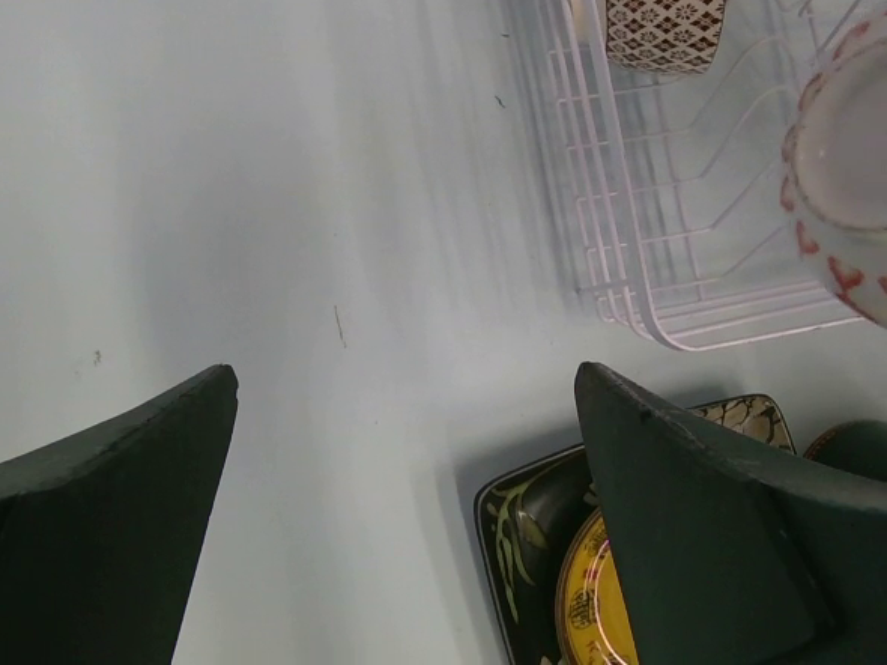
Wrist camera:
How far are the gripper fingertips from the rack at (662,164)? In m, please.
Straight-line range from the fingertips to the rack at (662,164): 0.298 m.
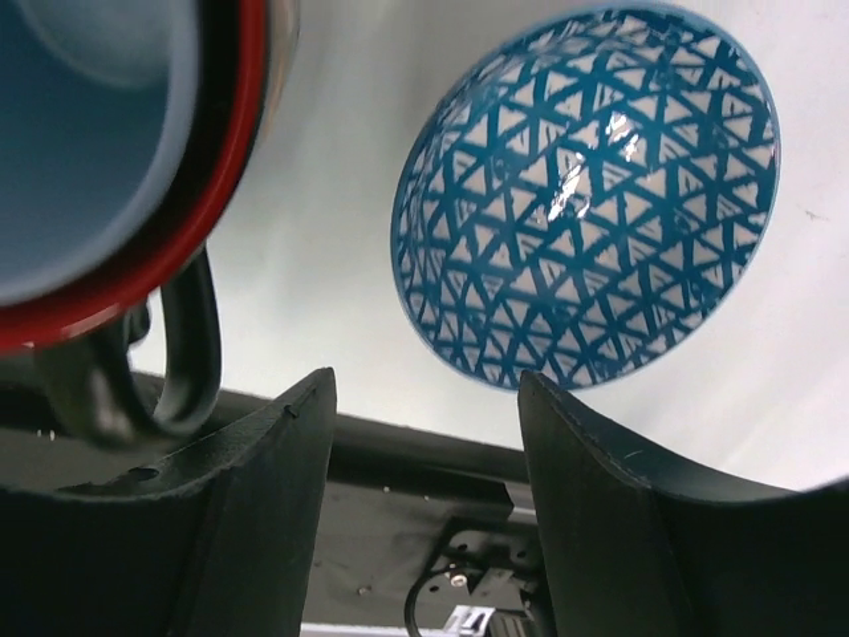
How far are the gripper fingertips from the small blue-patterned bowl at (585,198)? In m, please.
Straight-line range from the fingertips to the small blue-patterned bowl at (585,198): 0.096 m.
